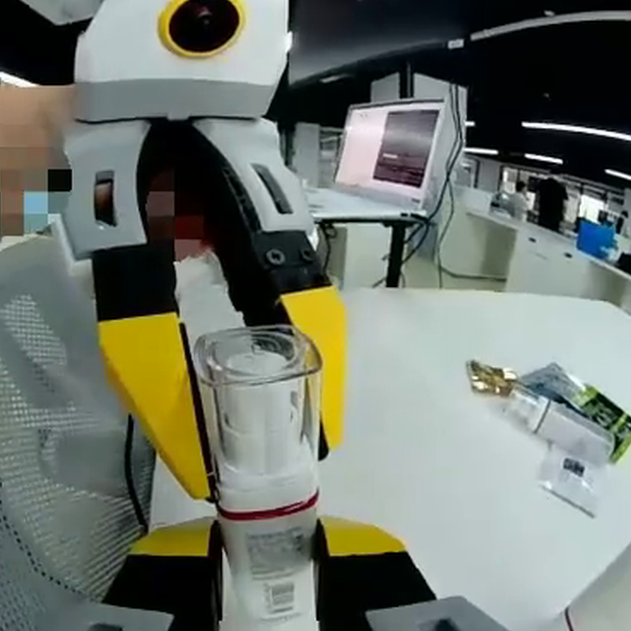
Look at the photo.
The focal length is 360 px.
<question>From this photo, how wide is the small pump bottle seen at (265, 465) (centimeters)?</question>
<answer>Around 2.7 cm across.</answer>
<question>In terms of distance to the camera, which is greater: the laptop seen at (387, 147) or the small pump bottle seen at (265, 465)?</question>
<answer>I'd go with the laptop.</answer>
